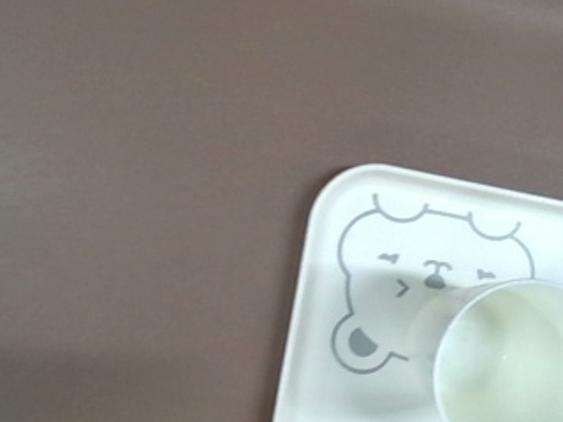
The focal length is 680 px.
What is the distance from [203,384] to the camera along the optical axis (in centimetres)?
33.4

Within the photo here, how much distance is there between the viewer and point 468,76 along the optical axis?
34.8 centimetres

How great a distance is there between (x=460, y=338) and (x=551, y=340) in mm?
44

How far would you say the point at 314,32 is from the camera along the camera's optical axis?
345mm

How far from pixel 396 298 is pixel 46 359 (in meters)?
0.17

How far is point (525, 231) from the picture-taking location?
0.34 meters

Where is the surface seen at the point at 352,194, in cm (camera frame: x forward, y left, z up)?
(33.9, -3.6, 0.8)

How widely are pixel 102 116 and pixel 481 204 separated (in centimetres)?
19.2

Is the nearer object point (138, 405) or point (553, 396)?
point (553, 396)

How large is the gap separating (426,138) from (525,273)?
0.09 meters

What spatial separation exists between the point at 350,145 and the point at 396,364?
113 mm

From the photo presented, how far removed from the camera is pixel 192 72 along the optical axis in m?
0.34

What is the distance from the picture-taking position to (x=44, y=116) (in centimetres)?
33.6

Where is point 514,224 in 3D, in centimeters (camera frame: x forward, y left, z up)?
(34.4, -12.0, -0.7)

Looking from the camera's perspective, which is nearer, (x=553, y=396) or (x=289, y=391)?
(x=553, y=396)

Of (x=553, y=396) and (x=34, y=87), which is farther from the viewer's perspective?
(x=34, y=87)

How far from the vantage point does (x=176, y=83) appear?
1.115ft

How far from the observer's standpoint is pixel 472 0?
35.0 cm

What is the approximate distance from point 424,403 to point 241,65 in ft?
0.63

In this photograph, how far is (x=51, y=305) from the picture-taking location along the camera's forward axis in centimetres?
33.2

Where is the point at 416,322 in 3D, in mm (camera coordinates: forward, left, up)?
(338, -68, -56)
